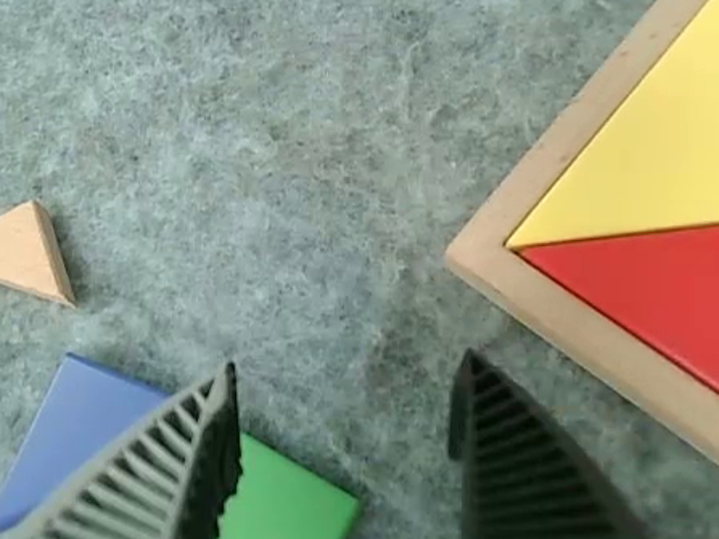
Work out which of the tan triangle @ [10, 253] and the spot at [550, 306] is closer to the camera.
spot at [550, 306]
More than 0.4 m between the camera and the spot at [465, 198]? Reply YES or NO.
NO.
what depth is the blue parallelogram @ [68, 430] at
I need it in meters. No need to be exact. Leave out the unit.
0.17
From the camera's point of view, is the spot at [480, 510] more than 0.2 m away? Reply YES or NO.
NO.
How distant is the blue parallelogram @ [68, 430] from the green square @ [277, 536]? I need it in meters. No need to be exact. Leave out the unit.
0.06
